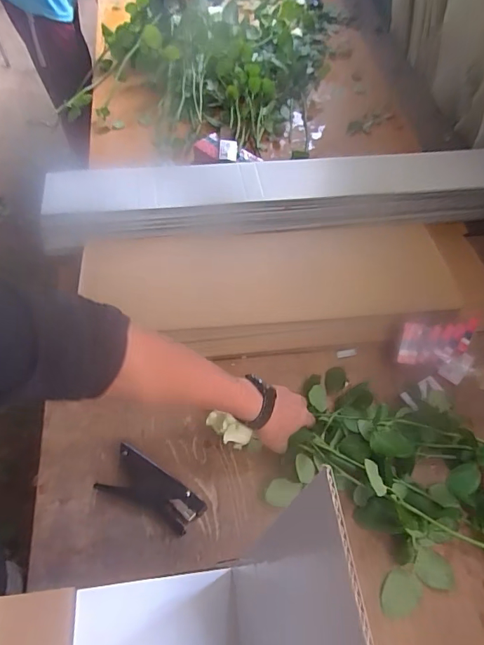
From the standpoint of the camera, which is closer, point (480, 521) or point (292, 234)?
point (480, 521)

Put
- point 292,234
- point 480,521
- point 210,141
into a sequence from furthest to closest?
1. point 210,141
2. point 292,234
3. point 480,521

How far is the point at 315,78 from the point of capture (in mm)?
1226

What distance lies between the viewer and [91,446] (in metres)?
0.628

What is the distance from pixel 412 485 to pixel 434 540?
0.250 ft

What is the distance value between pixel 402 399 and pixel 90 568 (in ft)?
1.709

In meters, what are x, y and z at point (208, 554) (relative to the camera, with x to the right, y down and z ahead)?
(-0.043, 0.311, 0.549)

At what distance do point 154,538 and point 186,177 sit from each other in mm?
654

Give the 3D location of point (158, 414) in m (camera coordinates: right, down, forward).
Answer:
(-0.127, 0.145, 0.656)

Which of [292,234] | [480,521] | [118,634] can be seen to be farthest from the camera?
[292,234]

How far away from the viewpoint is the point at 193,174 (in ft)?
2.899

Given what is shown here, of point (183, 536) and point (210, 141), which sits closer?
point (183, 536)

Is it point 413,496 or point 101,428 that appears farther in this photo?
point 101,428

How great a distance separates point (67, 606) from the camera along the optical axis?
1.226 feet

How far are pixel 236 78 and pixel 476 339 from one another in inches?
32.35

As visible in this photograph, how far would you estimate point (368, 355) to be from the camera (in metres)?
0.727

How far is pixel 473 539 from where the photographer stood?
0.551m

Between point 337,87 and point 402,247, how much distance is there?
641mm

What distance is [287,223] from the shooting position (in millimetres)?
882

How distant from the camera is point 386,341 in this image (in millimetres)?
723

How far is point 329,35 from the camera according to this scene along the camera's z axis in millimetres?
1404

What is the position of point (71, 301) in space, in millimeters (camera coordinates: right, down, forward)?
(-147, -16, 384)

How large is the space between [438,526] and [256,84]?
1047mm
